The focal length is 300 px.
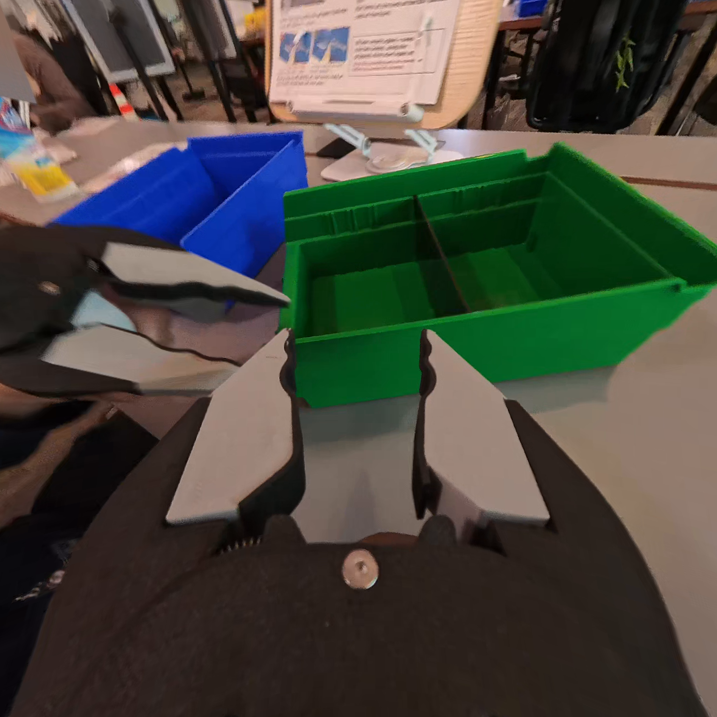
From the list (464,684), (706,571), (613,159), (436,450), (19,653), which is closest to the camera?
(464,684)

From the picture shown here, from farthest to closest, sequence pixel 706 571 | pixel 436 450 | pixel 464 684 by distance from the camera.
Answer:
pixel 706 571 > pixel 436 450 > pixel 464 684

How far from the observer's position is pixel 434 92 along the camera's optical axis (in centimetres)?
36.3

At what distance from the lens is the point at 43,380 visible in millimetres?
139

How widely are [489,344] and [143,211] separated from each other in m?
0.503

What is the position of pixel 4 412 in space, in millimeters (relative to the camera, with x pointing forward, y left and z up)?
(175, 203, -31)

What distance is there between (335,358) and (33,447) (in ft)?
0.825

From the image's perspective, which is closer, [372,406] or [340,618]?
[340,618]

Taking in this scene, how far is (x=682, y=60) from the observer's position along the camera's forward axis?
9.334 feet

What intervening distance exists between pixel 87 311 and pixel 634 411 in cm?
36.3

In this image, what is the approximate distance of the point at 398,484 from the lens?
0.729 feet

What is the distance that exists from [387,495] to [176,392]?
153 millimetres

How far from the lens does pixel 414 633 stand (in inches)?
1.68

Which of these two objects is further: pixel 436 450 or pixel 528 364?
pixel 528 364

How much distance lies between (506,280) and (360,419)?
0.223m

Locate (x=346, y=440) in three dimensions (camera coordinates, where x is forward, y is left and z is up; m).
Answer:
(0.248, 0.010, -0.067)

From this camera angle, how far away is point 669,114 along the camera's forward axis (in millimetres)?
1760

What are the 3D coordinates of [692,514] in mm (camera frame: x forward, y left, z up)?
(187, -207, -97)

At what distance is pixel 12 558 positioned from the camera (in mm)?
243

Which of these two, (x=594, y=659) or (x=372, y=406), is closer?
(x=594, y=659)

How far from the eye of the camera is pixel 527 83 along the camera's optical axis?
2.934 m

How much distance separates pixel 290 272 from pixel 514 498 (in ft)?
0.916

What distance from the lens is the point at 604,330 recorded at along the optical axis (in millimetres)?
202
